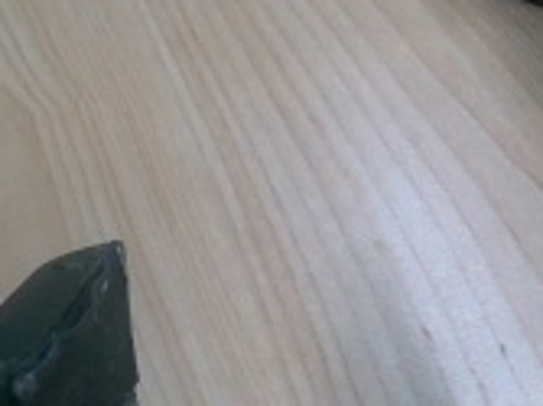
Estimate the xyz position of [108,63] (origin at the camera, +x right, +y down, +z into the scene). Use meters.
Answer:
(-0.048, -0.041, 0.216)

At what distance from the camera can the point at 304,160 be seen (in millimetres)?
189

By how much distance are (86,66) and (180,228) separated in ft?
0.217

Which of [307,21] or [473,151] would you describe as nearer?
[473,151]

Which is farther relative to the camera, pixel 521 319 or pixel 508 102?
pixel 508 102

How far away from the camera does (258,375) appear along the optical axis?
160mm

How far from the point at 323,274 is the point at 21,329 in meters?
0.105

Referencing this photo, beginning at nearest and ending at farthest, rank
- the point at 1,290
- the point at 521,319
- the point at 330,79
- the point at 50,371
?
the point at 50,371 < the point at 521,319 < the point at 1,290 < the point at 330,79

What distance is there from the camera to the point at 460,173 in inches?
7.13

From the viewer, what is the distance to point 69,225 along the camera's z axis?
7.40 inches

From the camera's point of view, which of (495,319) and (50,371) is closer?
(50,371)

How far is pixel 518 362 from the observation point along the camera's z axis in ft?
0.505

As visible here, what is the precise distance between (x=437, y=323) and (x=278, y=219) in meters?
0.048

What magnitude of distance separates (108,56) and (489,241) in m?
0.124

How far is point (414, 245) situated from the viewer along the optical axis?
0.172m

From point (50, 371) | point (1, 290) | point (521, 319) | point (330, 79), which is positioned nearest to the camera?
point (50, 371)

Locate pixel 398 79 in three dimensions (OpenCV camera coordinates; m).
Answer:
(0.036, -0.034, 0.200)

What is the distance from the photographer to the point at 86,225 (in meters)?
0.187

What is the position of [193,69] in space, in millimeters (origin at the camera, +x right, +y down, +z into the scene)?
(-22, -39, 211)

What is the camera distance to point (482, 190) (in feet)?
0.583

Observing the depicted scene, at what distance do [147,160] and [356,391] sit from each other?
8.5 cm

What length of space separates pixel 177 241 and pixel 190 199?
1.3 centimetres

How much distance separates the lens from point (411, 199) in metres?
0.179
